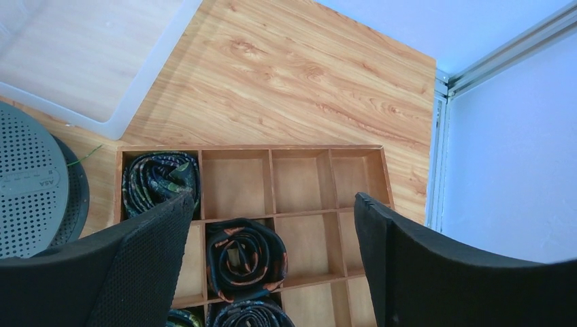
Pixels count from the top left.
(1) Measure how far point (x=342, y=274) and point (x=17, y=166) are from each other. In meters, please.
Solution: 0.367 meters
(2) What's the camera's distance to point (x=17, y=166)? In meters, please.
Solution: 0.268 meters
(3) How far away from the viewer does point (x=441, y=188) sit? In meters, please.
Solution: 0.539 meters
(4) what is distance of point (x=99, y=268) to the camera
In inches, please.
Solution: 2.9 inches
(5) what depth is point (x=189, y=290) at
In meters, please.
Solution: 0.338 meters
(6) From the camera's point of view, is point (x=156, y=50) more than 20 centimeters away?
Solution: yes
